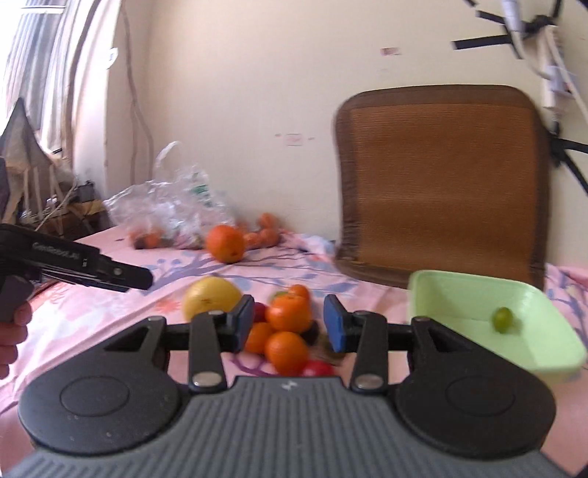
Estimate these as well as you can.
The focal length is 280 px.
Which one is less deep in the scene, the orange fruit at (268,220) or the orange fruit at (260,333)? the orange fruit at (260,333)
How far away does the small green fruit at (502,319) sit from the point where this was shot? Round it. 9 inches
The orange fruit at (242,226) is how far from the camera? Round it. 22 inches
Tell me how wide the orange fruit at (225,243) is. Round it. 3 inches
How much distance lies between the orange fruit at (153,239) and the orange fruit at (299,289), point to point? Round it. 14 inches
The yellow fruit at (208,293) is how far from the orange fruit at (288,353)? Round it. 3 inches
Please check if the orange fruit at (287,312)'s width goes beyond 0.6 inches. yep
